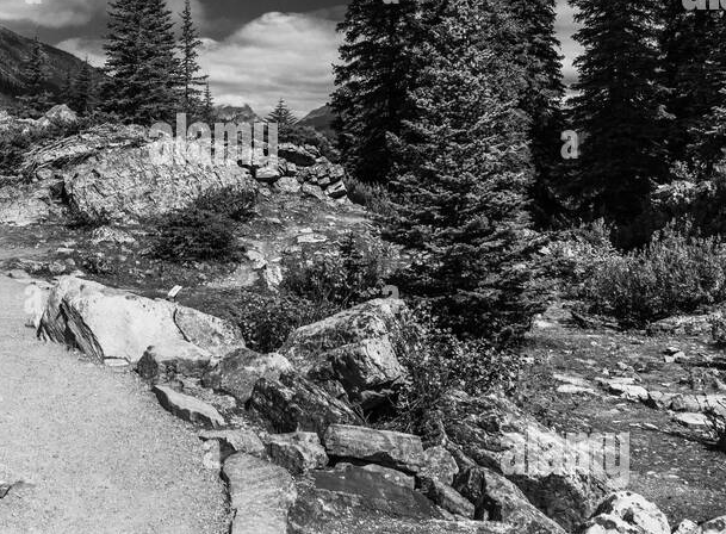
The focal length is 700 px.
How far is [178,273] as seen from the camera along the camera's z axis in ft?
52.1

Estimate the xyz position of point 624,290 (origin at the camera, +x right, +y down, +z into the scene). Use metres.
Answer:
(4.92, 0.37, 15.27)

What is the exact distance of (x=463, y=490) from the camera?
319 inches

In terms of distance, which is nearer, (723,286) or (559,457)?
(559,457)

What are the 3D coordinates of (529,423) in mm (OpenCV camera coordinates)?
(1874, 1833, 9209)

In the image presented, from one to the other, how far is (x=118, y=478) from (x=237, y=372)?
2778 mm

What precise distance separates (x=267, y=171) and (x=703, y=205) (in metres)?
12.3

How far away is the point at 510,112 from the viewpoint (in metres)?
23.4

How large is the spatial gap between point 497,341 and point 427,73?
17.0ft

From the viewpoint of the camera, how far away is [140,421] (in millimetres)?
8887

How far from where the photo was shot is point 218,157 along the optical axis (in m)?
21.9

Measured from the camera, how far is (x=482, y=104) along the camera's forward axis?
38.9ft

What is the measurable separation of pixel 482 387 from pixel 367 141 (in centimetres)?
2046

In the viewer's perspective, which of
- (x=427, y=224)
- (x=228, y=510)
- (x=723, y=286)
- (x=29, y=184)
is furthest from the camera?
(x=29, y=184)

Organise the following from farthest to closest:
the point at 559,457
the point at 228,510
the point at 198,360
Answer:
the point at 198,360, the point at 559,457, the point at 228,510

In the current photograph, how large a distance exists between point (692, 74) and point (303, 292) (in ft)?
52.6

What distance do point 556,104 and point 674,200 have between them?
13.6 meters

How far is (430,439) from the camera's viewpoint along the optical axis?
29.8 feet

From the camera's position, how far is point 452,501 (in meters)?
7.86

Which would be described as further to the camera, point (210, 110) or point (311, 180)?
point (210, 110)

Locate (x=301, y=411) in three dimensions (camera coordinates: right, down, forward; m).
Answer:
(-0.85, 1.80, 9.02)

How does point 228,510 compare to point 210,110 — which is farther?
point 210,110

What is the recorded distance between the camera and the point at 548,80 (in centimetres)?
3268
